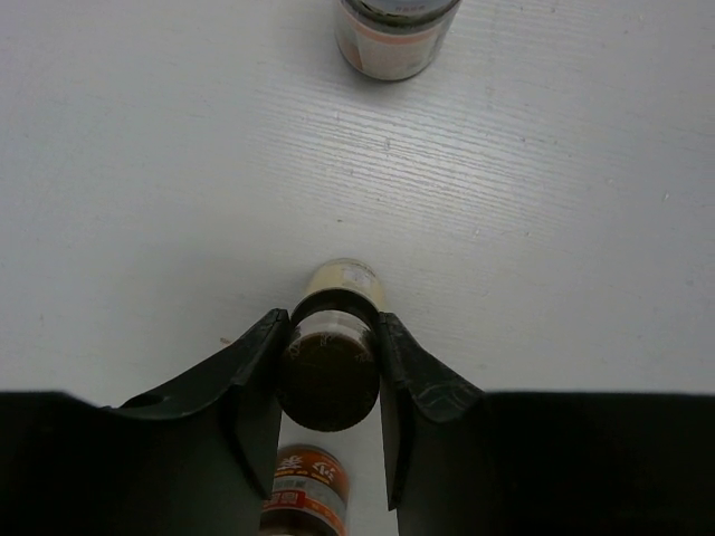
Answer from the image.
Camera distance of the spot at pixel [332, 495]? [meters]
0.236 m
Camera distance of the spot at pixel [620, 287]? [meters]
0.263 m
Camera distance of the spot at pixel [674, 304]? [meters]
0.264 m
Camera distance of the spot at pixel [359, 27]? [meters]
0.193 m
Camera distance of the spot at pixel [355, 238]? [meters]
0.262 m
